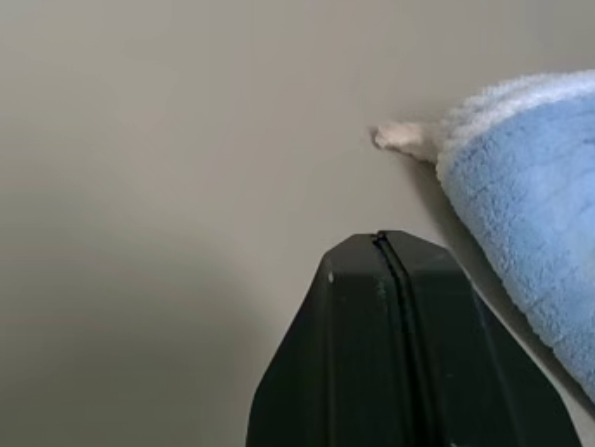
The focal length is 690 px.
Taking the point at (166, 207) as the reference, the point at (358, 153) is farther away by 0.046 meters.
